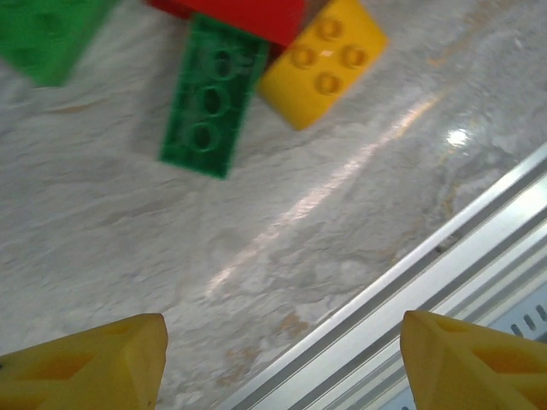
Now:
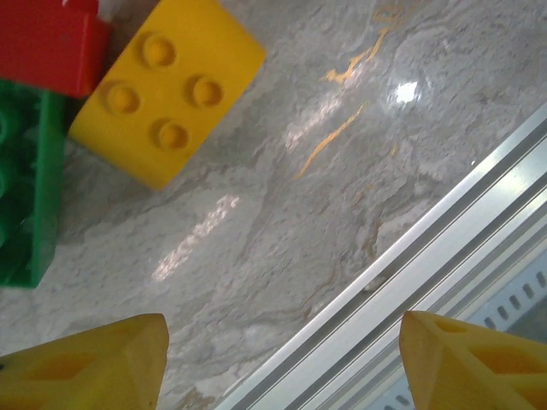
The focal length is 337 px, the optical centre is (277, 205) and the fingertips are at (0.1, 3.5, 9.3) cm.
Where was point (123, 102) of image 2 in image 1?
[304, 60]
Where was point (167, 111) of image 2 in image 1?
[329, 67]
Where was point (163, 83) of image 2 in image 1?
[330, 49]
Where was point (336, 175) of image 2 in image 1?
[426, 138]
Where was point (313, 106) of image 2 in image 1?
[414, 82]
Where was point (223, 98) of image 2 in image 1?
[365, 62]
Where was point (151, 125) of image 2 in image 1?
[318, 76]
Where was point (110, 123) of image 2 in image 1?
[293, 72]
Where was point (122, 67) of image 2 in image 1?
[308, 36]
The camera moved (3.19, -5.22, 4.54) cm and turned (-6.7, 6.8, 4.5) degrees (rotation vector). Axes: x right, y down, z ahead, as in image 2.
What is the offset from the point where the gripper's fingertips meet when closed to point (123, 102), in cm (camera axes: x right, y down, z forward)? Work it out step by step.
Same point in image 1: (304, 60)
Lens distortion: small
Without the rotation = (304, 60) rotated by (6.7, -6.8, -4.5) degrees = (251, 10)
Parallax in x = 251 - 123 = 128 px
Pixels from centre = 251 - 277 = -26 px
Depth = (focal length × move right - pixels from centre × move ahead) / parallax = (337 × 3.19 - (-26) × 4.54) / 128 = (1075.03 - (-118.04)) / 128 = 1193.07 / 128 = 9.3 cm
Right of the camera = (x - centre x) × depth / focal length = (123 - 277) × 9.3 / 337 = -4.2 cm
Down from the camera = (y - centre y) × depth / focal length = (102 - 205) × 9.3 / 337 = -2.8 cm
Offset = (right, down, depth) - fingertips = (-4.2, -2.8, 9.3) - (0.1, 3.5, 9.3) = (-4.3, -6.3, 0.0) cm
Between the fingers? no
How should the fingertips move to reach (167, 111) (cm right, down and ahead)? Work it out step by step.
Same point in image 1: (329, 67)
Lens distortion: small
Without the rotation = (329, 67) rotated by (6.7, -6.8, -4.5) degrees = (277, 18)
Parallax in x = 277 - 167 = 110 px
Pixels from centre = 277 - 277 = 0 px
Depth = (focal length × move right - pixels from centre × move ahead) / parallax = (337 × 3.19 - 0 × 4.54) / 110 = (1075.03 - 0) / 110 = 1075.03 / 110 = 9.8 cm
Right of the camera = (x - centre x) × depth / focal length = (167 - 277) × 9.8 / 337 = -3.2 cm
Down from the camera = (y - centre y) × depth / focal length = (111 - 205) × 9.8 / 337 = -2.7 cm
Offset = (right, down, depth) - fingertips = (-3.2, -2.7, 9.8) - (0.1, 3.5, 9.3) = (-3.3, -6.2, 0.5) cm
Between the fingers? no
